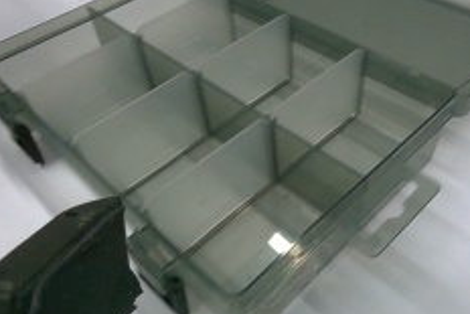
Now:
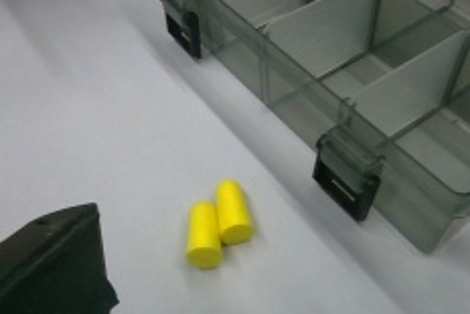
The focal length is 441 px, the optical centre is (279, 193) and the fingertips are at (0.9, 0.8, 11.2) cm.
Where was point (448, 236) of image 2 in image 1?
out of view
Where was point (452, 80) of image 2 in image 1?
[272, 159]
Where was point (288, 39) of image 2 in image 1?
[104, 144]
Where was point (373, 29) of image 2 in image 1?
[206, 116]
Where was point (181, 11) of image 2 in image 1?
[10, 124]
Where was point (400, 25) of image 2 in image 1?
[229, 111]
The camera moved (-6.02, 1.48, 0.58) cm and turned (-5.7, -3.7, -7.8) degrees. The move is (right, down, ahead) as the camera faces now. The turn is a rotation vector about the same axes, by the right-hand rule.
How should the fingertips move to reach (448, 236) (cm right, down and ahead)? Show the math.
In image 1: out of view, so can't triangulate
Estimated depth: about 15.2 cm
Right of the camera = (x - centre x) * depth / focal length = (448 - 279) * 15.2 / 441 = 5.8 cm
Down from the camera = (y - centre y) * depth / focal length = (236 - 193) * 15.2 / 441 = 1.5 cm
Offset = (right, down, depth) - fingertips = (5.8, 1.5, 15.2) - (0.9, 0.8, 11.2) = (4.9, 0.7, 4.0) cm
Between the fingers? no
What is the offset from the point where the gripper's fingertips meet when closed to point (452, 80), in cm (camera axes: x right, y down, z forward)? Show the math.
In image 1: (272, 159)
Lens distortion: small
Corrected for the turn = (272, 159) rotated by (5.7, 3.7, 7.8) degrees = (308, 116)
Disparity in x = 308 - 452 = -144 px
Pixels from centre = 308 - 279 = 29 px
Depth = (focal length * move right - pixels from centre * move ahead) / disparity = (441 * (-6.02) - 29 * 0.58) / (-144) = (-2654.82 - 16.82) / (-144) = -2671.64 / (-144) = 18.6 cm
Right of the camera = (x - centre x) * depth / focal length = (452 - 279) * 18.6 / 441 = 7.3 cm
Down from the camera = (y - centre y) * depth / focal length = (80 - 193) * 18.6 / 441 = -4.8 cm
Offset = (right, down, depth) - fingertips = (7.3, -4.8, 18.6) - (0.9, 0.8, 11.2) = (6.4, -5.6, 7.4) cm
Between the fingers? no
